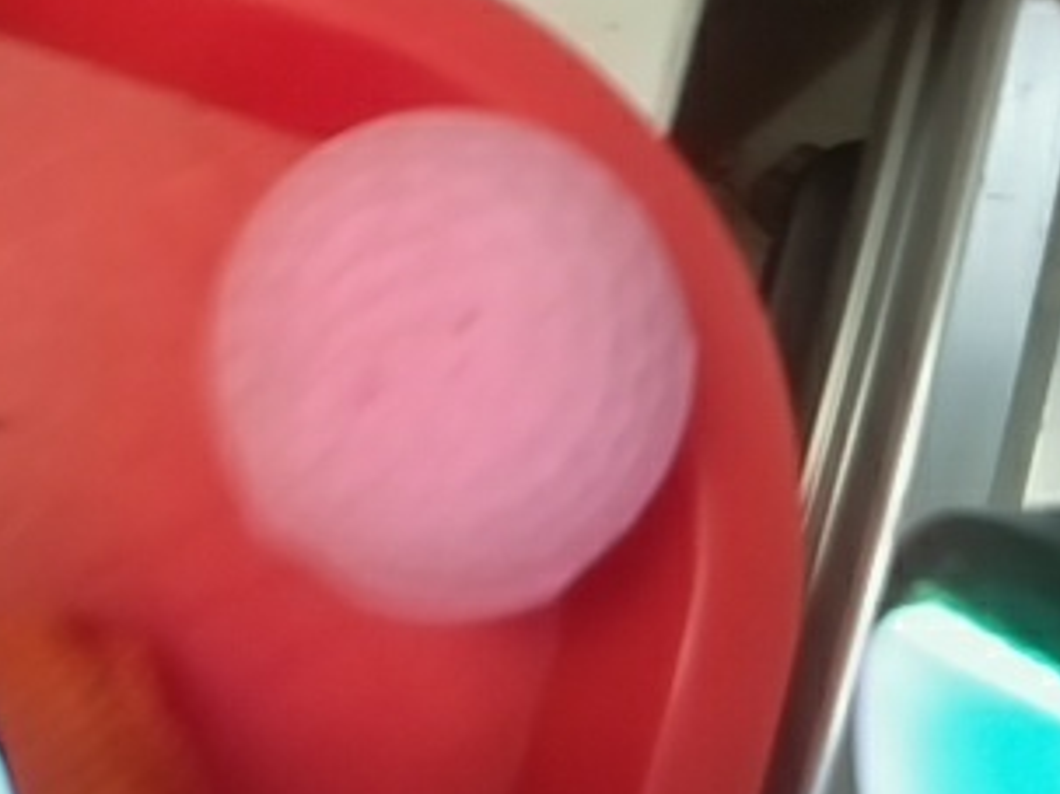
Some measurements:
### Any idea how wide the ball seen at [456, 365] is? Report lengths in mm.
40

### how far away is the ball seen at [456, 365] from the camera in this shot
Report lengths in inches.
3

